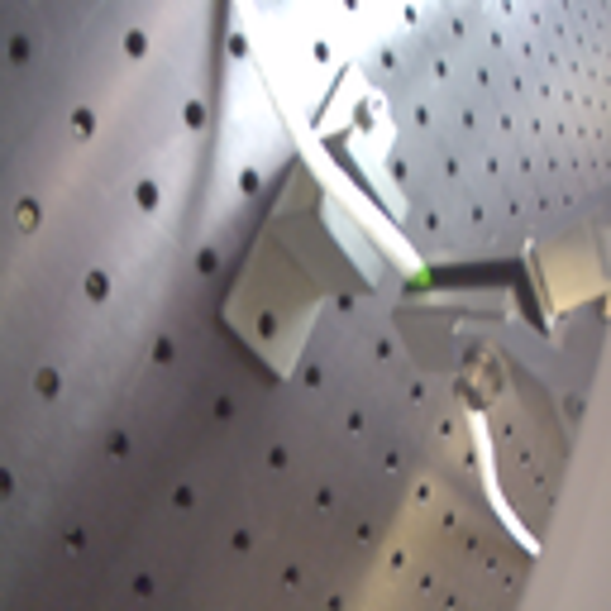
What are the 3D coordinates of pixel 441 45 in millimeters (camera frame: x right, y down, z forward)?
(62, -93, 218)

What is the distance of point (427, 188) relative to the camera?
212 mm

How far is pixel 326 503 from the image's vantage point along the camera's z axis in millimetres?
186

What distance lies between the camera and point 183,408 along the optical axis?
15.0 cm

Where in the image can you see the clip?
[288, 274]

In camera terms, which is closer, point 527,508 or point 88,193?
point 88,193

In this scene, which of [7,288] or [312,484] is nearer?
[7,288]

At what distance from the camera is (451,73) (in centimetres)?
22.2

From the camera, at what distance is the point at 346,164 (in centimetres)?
15.6

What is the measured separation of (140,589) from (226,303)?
7.9cm

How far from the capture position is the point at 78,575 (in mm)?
130

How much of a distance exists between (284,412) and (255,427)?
1.2cm

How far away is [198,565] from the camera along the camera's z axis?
6.03 inches

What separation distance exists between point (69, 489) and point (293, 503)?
3.11 inches

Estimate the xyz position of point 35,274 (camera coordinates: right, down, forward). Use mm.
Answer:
(-75, -7, 123)

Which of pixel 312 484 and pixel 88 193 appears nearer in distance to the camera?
pixel 88 193

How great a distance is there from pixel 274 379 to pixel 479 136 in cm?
14.4

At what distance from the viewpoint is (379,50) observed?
0.19m
